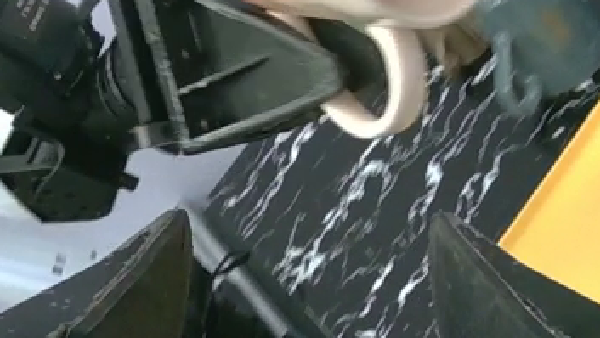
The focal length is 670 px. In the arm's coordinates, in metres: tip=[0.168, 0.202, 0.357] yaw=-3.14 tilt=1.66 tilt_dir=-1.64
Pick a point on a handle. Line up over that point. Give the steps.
Handle: at (405, 75)
Where the gripper would land: below the picture
Gap right in the picture: about 0.014 m
Gap up in the picture: about 0.071 m
Picture right, in the arm's axes = (cos(yaw), sin(yaw)) = (cos(-3.14), sin(-3.14)) = (-1.000, -0.002)
Picture up, in the arm's axes = (-sin(yaw), cos(yaw)) = (0.002, -1.000)
Move = gap right * picture right + gap up * picture up = 0.014 * (-1.000, -0.002) + 0.071 * (0.002, -1.000) = (-0.014, -0.071) m
Target = tip + move = (0.168, 0.202) + (-0.014, -0.071) = (0.154, 0.131) m
Length of the move = sqrt((-0.014)^2 + (-0.071)^2) = 0.072 m
Lined up before the move (within 0.02 m)? 0.072 >= 0.02, so no
